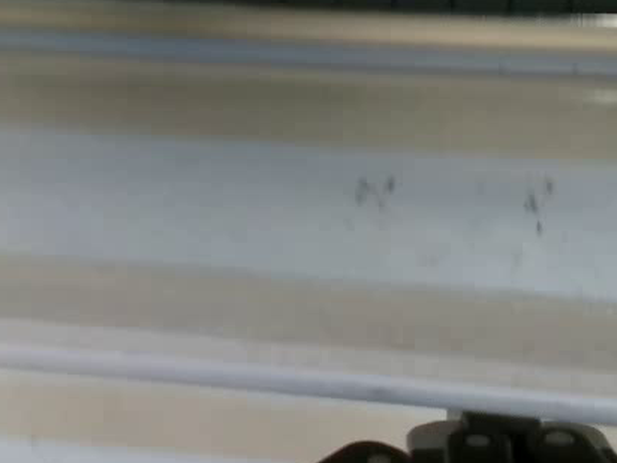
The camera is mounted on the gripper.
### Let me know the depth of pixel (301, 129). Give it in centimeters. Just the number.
42.6

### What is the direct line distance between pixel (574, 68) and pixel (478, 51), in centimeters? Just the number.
4.3

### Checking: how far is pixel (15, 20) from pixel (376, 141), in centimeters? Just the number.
18.0

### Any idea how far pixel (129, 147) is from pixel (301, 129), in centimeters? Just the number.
8.2

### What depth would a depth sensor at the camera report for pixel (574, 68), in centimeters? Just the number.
41.0

